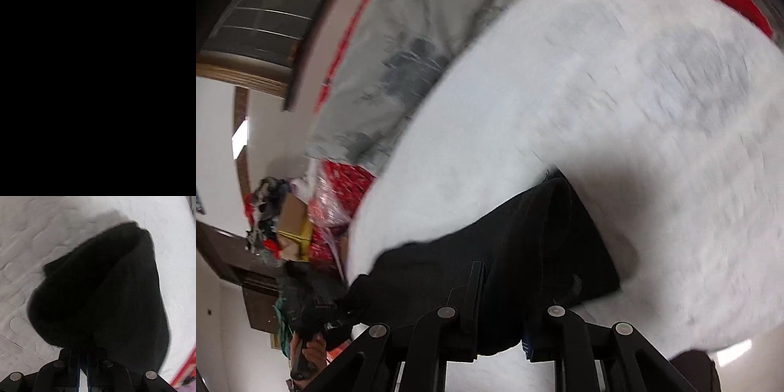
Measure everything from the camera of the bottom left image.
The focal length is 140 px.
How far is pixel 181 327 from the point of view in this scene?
31.6 cm

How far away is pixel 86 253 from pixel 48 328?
0.070 meters

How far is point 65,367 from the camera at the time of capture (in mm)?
73

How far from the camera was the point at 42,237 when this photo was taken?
0.295 feet

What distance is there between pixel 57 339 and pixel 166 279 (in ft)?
0.592

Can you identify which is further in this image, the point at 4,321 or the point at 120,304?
the point at 120,304

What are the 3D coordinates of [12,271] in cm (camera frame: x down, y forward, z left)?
(-1.6, 8.4, 5.9)

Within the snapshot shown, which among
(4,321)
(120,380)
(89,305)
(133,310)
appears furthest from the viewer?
(133,310)

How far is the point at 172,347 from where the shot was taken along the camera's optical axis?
317 mm

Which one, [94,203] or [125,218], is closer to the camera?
[94,203]

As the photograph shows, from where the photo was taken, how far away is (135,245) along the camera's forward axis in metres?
0.136

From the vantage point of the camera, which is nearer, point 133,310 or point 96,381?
point 96,381

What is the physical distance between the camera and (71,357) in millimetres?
87

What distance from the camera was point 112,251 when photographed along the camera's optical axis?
122mm

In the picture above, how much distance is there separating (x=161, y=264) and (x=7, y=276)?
191 millimetres

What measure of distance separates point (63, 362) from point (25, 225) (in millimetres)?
95

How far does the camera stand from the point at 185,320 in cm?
32.4

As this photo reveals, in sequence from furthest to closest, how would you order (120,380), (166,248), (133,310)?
(166,248), (133,310), (120,380)

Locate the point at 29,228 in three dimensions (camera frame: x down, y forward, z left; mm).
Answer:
(-47, 82, 46)

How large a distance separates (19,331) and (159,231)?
0.209m

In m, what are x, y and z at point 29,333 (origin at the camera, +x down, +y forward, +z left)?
(0.033, 0.103, 0.056)

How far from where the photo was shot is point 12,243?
0.078 meters
